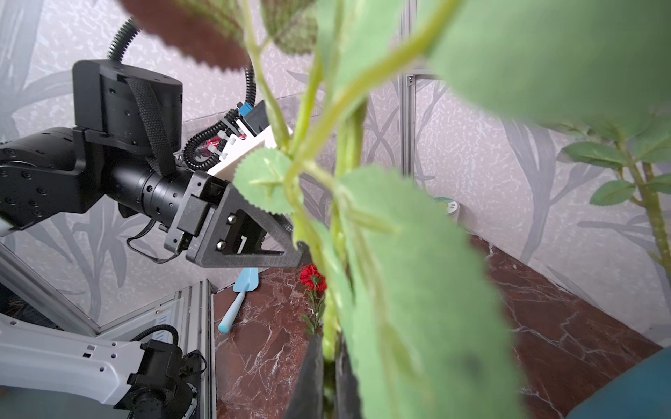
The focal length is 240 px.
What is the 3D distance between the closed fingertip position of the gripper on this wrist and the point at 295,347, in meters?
0.461

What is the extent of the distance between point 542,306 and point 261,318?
0.599 m

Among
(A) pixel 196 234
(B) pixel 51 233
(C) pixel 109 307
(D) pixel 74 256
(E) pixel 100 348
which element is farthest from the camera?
(C) pixel 109 307

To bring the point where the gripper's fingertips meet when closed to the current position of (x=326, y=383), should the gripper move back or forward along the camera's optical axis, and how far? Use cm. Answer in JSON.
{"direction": "back", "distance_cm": 2.3}

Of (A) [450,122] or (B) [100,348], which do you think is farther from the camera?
(A) [450,122]

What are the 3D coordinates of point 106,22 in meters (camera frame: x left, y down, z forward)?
(0.393, -0.314, 0.418)

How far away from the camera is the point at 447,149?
2.181 ft

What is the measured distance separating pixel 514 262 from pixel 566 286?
0.307 ft

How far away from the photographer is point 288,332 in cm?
52.7

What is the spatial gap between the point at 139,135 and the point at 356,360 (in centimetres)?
23.0

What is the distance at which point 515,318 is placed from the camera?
0.460 meters

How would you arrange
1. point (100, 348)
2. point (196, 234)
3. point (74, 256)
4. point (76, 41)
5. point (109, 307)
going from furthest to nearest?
point (109, 307) > point (74, 256) > point (76, 41) > point (100, 348) > point (196, 234)

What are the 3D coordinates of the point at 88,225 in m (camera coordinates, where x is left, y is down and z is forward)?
(0.549, 0.029, 0.538)

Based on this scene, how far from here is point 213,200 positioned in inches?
7.72

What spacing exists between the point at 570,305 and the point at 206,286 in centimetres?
86.3

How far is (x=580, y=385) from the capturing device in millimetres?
365

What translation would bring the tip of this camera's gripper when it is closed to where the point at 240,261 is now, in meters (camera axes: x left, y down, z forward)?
(0.071, -0.013, 0.096)

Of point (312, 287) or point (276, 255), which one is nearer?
point (276, 255)

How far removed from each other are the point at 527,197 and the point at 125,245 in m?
0.954

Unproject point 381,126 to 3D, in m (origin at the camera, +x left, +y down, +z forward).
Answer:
(-0.168, -0.247, 0.733)

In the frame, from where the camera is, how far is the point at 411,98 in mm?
701

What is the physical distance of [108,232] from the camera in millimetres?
562

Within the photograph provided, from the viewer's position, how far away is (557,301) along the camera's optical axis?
1.537 ft

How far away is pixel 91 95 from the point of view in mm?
182

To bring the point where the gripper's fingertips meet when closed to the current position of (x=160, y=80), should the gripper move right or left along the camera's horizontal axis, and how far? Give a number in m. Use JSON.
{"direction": "left", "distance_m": 0.140}

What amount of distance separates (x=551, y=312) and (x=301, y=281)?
536mm

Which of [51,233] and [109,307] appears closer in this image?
[51,233]
